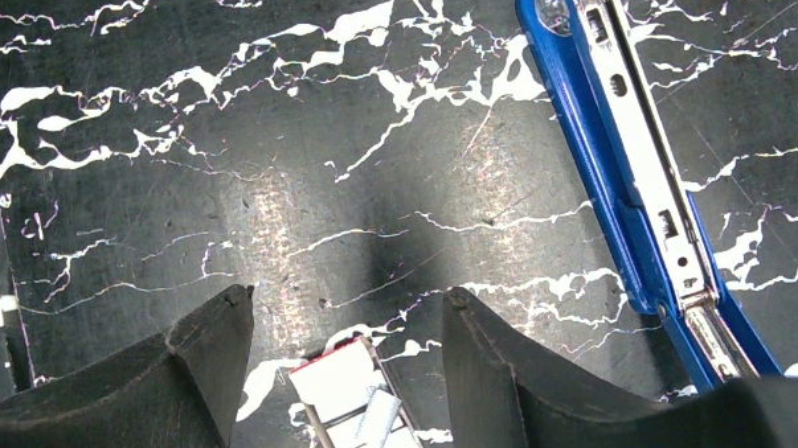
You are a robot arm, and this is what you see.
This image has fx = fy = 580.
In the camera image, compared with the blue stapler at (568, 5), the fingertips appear lower.
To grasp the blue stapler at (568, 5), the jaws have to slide right.
